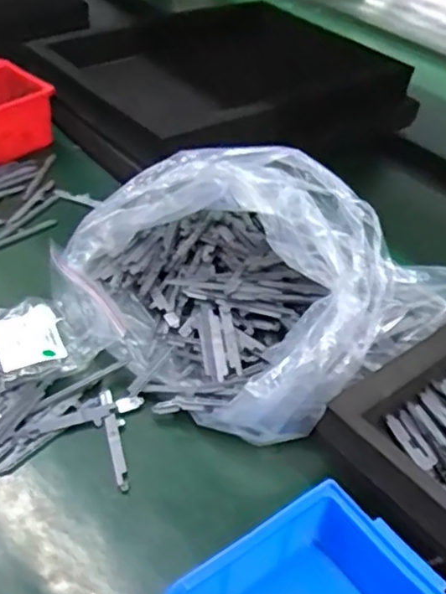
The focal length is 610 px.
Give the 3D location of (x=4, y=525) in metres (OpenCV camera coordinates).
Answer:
(-0.148, 0.156, 0.398)

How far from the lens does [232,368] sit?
1.585ft

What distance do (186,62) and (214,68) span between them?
1.85 inches

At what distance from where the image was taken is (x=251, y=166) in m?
0.467

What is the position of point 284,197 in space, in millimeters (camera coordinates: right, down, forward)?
(45, -74, 469)

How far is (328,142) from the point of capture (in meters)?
0.805

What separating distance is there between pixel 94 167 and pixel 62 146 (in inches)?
1.95

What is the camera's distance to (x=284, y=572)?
0.393 metres

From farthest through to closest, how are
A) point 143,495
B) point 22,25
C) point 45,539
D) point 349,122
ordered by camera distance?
1. point 22,25
2. point 349,122
3. point 143,495
4. point 45,539

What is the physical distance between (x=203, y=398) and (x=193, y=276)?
0.371ft

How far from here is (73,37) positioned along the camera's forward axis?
2.605ft

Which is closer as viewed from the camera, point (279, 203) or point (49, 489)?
point (49, 489)

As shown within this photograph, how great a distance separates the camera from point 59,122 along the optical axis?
718 millimetres

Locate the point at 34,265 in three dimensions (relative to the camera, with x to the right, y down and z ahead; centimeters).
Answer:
(-20.9, -3.5, 66.9)

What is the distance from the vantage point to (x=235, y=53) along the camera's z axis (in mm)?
941

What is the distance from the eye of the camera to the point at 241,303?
49.7 cm

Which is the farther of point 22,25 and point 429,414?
point 22,25

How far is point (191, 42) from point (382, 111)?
29.2cm

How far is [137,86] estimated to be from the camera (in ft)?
2.970

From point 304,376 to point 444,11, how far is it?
1.154 m

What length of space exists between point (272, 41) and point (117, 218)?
0.560 m

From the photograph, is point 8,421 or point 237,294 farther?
point 237,294

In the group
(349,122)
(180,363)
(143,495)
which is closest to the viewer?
(143,495)
